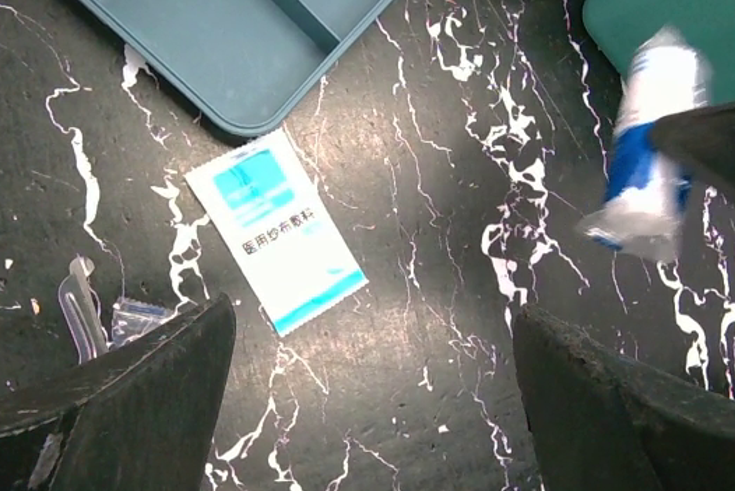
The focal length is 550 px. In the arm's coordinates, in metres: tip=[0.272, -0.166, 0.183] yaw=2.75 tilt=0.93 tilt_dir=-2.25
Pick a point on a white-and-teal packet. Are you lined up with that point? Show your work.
White-and-teal packet: at (275, 235)
Going straight down, the gripper lands at: (269, 279)
Gap right in the picture ≈ 0.003 m
Gap up in the picture ≈ 0.025 m
Picture right, in the arm's axes = (cos(yaw), sin(yaw)) = (cos(2.75), sin(2.75)) = (-0.924, 0.382)
Picture up, in the arm's axes = (-sin(yaw), cos(yaw)) = (-0.382, -0.924)
Move = gap right * picture right + gap up * picture up = 0.003 * (-0.924, 0.382) + 0.025 * (-0.382, -0.924) = (-0.012, -0.022) m
Target = tip + move = (0.272, -0.166) + (-0.012, -0.022) = (0.260, -0.188) m
Distance to move = sqrt((-0.012)^2 + (-0.022)^2) = 0.025 m
Lined up (within 0.02 m)? 0.025 >= 0.02, so no
